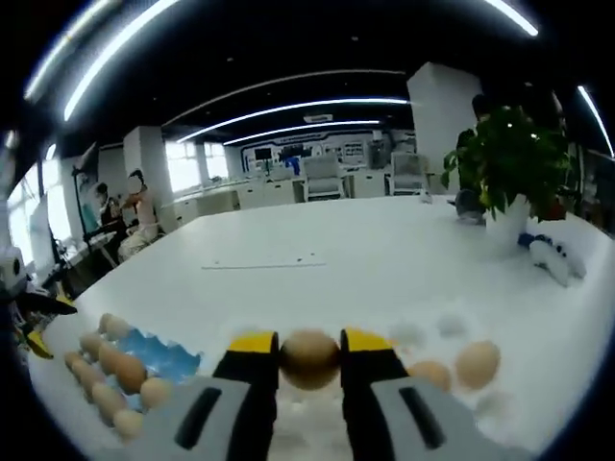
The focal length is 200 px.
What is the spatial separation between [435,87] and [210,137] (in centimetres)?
595.8

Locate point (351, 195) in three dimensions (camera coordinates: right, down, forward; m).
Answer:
(0.537, -0.552, 2.572)

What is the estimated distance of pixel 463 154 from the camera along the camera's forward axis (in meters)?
0.389

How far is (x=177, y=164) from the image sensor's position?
172.56 inches

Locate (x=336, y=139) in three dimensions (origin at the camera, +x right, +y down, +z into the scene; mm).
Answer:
(771, -2836, 5336)

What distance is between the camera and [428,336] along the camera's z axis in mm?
152

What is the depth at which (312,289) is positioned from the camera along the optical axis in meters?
0.313

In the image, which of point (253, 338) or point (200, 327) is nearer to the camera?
point (253, 338)

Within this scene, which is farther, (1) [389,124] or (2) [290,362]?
(1) [389,124]

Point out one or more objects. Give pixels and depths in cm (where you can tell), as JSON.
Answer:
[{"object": "blue egg tray", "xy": [161, 354], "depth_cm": 16.1}, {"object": "white tray", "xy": [500, 403]}]

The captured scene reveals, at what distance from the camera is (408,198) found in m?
0.824

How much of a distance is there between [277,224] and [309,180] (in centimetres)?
190.5

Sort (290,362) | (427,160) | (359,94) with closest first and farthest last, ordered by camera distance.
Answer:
(290,362) → (427,160) → (359,94)

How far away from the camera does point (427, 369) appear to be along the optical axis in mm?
105

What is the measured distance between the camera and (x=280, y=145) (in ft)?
18.018

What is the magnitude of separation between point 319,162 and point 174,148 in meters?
4.548

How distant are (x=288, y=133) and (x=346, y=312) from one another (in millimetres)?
6047

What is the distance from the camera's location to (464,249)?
345 mm
